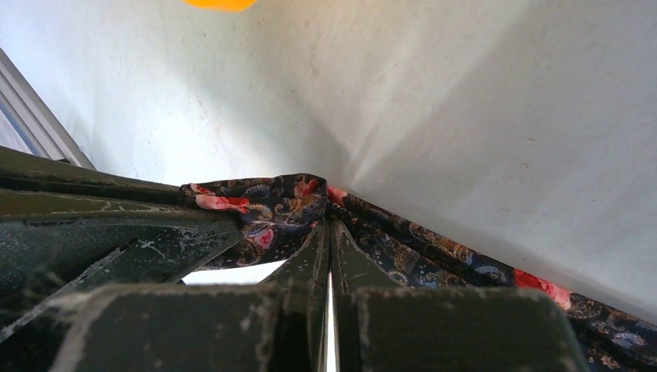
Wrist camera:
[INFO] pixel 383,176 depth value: 13.6 cm
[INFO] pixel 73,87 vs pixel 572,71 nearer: Pixel 572,71
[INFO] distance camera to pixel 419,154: 12.5 cm
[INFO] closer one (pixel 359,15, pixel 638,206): Pixel 638,206
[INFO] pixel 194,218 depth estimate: 11.4 cm
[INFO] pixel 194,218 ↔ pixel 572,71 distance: 12.4 cm
